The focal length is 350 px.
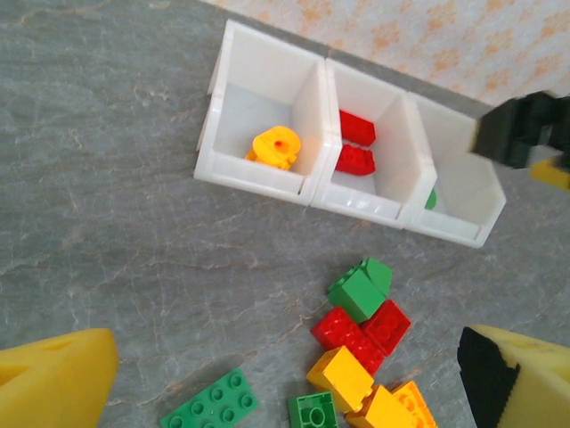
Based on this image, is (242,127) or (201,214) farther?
(242,127)

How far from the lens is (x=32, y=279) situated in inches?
10.16

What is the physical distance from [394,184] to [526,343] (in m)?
0.358

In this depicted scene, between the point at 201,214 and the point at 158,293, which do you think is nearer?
the point at 158,293

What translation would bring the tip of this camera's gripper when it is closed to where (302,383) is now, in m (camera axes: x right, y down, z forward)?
(0.017, 0.110, 0.205)

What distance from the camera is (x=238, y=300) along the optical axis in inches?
12.32

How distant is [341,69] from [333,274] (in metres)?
0.244

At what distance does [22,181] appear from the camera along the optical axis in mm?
289

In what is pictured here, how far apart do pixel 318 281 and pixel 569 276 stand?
449mm

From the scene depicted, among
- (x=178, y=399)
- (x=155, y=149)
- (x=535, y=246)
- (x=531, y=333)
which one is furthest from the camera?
(x=535, y=246)

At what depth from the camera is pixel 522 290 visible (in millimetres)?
477

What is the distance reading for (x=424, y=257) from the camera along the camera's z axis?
0.432m

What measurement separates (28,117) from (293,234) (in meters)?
0.274

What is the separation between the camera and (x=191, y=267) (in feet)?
1.018

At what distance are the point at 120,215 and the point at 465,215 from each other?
416mm

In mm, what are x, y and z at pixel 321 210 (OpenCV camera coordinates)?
(47, -5, 403)

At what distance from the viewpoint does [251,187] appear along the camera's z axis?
1.122 feet

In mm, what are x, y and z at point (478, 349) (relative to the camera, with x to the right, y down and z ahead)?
(48, 33, 84)

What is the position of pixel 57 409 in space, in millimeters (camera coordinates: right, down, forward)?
(-47, 41, 73)

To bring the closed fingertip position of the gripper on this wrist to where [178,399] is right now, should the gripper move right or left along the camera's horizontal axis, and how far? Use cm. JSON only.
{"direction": "left", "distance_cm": 7.7}

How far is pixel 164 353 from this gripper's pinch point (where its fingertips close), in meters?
0.210

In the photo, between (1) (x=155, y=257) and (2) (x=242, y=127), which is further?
(2) (x=242, y=127)

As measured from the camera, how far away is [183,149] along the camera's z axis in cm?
36.9

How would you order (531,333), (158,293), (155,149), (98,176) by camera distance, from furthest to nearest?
1. (531,333)
2. (155,149)
3. (98,176)
4. (158,293)

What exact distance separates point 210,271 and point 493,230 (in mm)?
432

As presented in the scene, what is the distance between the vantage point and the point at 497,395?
0.254 feet

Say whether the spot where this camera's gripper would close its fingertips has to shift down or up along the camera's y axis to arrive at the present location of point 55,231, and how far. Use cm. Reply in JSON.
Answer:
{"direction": "up", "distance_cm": 2.1}
